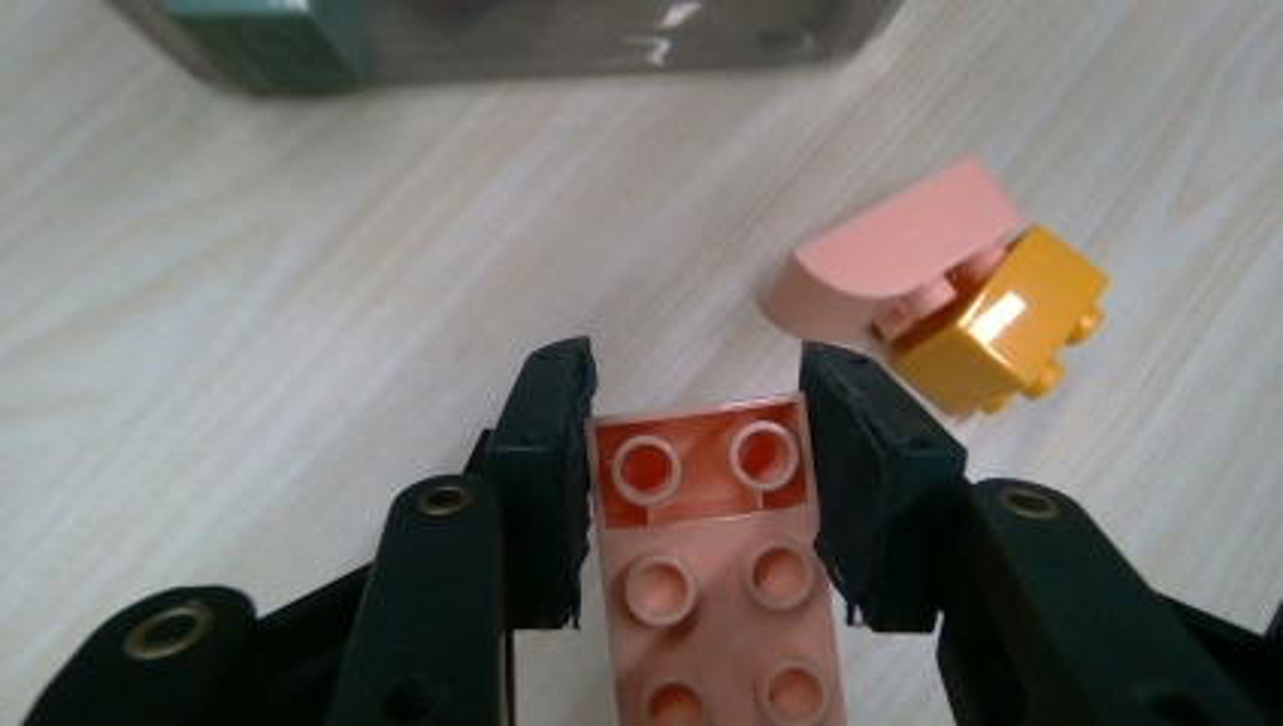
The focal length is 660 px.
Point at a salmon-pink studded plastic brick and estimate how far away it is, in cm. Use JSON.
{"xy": [712, 558], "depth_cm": 9.1}
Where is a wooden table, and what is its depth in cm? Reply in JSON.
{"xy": [228, 304], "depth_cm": 16.0}
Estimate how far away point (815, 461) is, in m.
0.10
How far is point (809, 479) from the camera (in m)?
0.09
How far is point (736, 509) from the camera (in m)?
0.09
